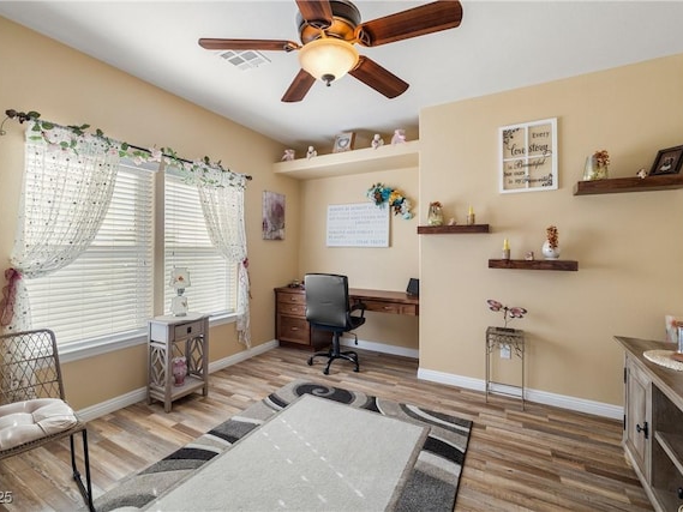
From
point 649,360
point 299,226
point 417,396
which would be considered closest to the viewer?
point 649,360

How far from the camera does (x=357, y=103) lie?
3.03m

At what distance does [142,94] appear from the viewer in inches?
103

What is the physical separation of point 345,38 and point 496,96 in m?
1.90

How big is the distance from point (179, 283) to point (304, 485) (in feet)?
6.05

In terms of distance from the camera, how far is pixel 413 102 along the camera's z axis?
3.04m

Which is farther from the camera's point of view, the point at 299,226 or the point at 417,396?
the point at 299,226

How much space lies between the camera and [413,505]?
159 cm

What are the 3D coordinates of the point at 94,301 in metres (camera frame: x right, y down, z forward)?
(-1.87, 0.34, 2.34)

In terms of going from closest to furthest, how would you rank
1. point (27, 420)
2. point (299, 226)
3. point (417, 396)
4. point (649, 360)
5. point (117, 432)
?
point (27, 420) → point (649, 360) → point (117, 432) → point (417, 396) → point (299, 226)

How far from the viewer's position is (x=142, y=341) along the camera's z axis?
2.62 metres

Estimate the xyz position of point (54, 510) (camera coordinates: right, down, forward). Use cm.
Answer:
(-138, 122, 149)

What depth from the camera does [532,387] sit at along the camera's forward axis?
2756 millimetres

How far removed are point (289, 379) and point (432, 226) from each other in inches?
78.7

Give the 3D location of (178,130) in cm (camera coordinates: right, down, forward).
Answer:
(-151, -116, 289)

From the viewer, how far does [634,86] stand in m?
2.45

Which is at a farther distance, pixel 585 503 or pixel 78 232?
pixel 78 232

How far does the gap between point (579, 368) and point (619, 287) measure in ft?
2.30

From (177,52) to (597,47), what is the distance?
2.90m

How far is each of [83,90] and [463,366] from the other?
3785 mm

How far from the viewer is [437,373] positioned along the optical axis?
3.10 m

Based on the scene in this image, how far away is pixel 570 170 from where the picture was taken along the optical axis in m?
2.62
